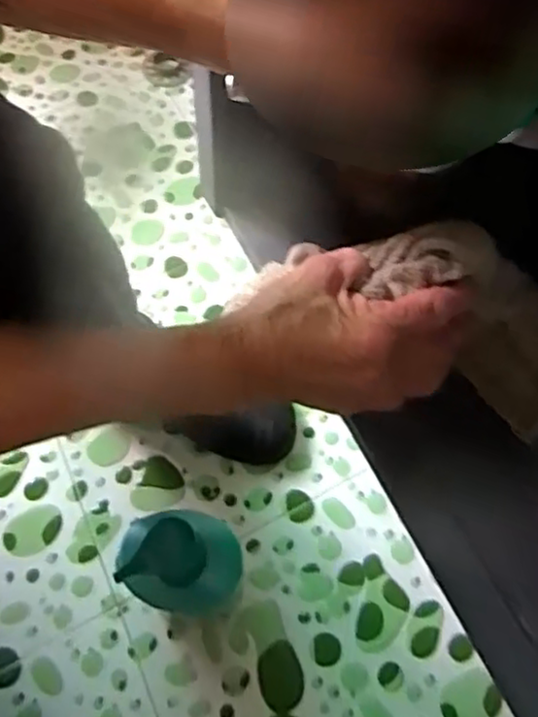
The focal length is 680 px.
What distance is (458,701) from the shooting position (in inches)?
26.50

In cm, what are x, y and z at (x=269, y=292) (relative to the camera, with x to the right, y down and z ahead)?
(0.0, -3.9, 38.6)

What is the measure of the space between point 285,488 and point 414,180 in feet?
1.139

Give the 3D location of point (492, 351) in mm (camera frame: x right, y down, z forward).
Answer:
(140, -8, 444)

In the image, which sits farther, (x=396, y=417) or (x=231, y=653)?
(x=231, y=653)

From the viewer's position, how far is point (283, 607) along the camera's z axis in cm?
68.8

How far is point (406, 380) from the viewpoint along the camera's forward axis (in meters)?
0.403

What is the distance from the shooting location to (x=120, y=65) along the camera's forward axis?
916mm

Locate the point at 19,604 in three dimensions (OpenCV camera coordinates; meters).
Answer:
(-0.232, 0.221, 0.673)

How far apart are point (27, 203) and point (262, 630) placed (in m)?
0.472

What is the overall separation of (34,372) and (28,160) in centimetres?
12.1

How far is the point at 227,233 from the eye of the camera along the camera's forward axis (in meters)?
0.817

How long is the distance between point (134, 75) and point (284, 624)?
712 millimetres

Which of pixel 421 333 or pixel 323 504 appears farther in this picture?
pixel 323 504

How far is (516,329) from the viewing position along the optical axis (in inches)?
17.61

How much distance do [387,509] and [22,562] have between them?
35.6cm

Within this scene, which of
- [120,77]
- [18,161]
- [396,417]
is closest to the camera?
[18,161]

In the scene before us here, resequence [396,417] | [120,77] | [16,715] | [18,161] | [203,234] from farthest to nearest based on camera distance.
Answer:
[120,77] > [203,234] > [16,715] > [396,417] > [18,161]

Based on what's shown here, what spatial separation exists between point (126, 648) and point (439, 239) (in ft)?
1.579

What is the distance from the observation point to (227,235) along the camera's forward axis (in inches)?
32.17

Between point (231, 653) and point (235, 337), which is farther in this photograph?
point (231, 653)

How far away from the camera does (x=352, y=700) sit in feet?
2.182

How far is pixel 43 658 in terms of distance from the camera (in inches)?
25.85
